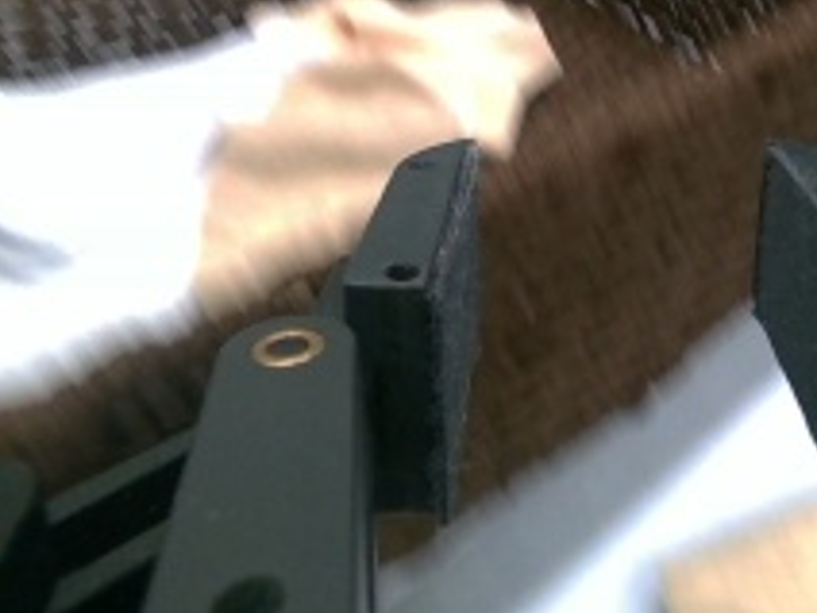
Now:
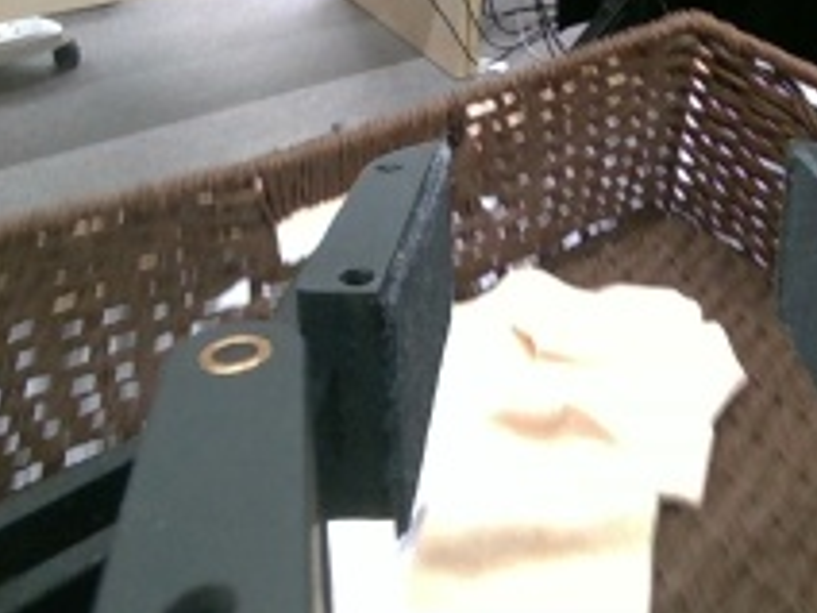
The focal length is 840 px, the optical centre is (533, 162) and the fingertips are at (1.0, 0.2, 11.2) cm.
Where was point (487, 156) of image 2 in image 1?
out of view
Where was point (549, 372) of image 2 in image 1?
[367, 46]
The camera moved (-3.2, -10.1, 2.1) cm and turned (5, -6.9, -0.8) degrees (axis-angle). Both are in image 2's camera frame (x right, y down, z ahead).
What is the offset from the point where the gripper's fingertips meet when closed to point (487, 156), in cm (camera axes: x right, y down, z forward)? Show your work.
In image 1: out of view, so can't triangulate
Depth by eye ≈ 37.0 cm
Right of the camera = (x - centre x) * depth / focal length = (487 - 533) * 37.0 / 840 = -2.0 cm
Down from the camera = (y - centre y) * depth / focal length = (156 - 162) * 37.0 / 840 = -0.3 cm
Offset = (right, down, depth) - fingertips = (-2.0, -0.3, 37.0) - (1.0, 0.2, 11.2) = (-3.0, -0.5, 25.8) cm
Between the fingers? no
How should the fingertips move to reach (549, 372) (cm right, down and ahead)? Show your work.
In image 1: (367, 46)
Lens distortion: small
With the camera's turn undone = (367, 46) rotated by (-5, 6.9, 0.8) degrees = (472, 120)
Shift in y = 120 - 372 = -252 px
Pixels from centre = 120 - 162 = -42 px
Depth = (focal length * move down - pixels from centre * move ahead) / shift = (840 * (-10.1) - (-42) * 2.1) / (-252) = (-8484 - (-88.2)) / (-252) = -8395.8 / (-252) = 33.3 cm
Right of the camera = (x - centre x) * depth / focal length = (549 - 533) * 33.3 / 840 = 0.6 cm
Down from the camera = (y - centre y) * depth / focal length = (372 - 162) * 33.3 / 840 = 8.3 cm
Offset = (right, down, depth) - fingertips = (0.6, 8.3, 33.3) - (1.0, 0.2, 11.2) = (-0.4, 8.1, 22.1) cm
Between the fingers? no
